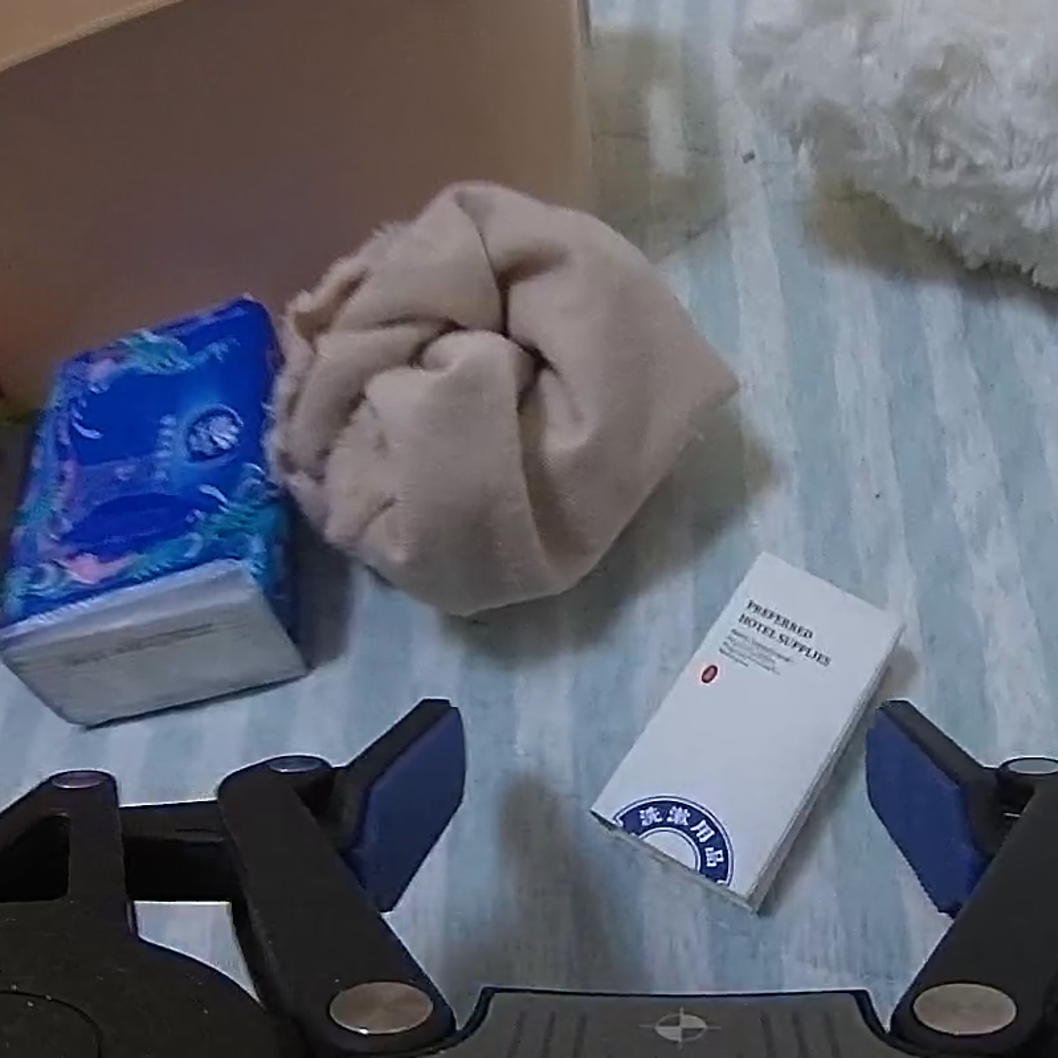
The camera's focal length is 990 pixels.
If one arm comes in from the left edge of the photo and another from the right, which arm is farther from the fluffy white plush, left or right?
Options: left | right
left
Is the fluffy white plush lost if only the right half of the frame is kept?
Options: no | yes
no
